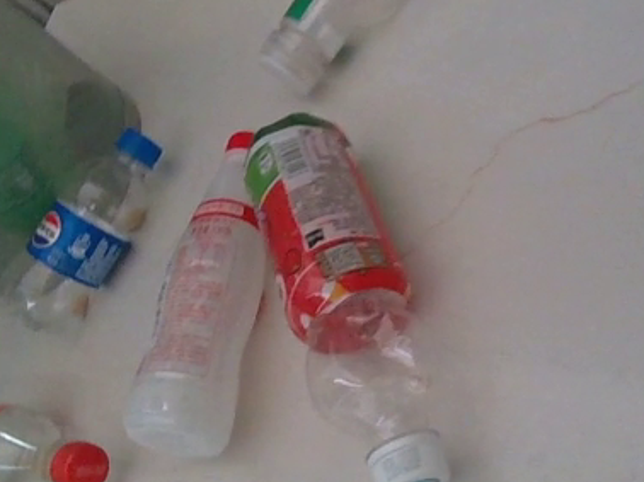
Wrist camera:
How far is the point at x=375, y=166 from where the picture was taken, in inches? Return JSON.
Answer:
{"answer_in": 15.6}
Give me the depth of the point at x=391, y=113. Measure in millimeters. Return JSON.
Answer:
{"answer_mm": 407}
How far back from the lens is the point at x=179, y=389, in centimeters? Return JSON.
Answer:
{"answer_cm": 33.1}
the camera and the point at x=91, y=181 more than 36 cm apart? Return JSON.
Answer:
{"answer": true}
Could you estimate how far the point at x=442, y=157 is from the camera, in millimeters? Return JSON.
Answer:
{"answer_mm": 367}
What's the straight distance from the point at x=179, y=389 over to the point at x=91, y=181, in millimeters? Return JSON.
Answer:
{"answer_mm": 217}
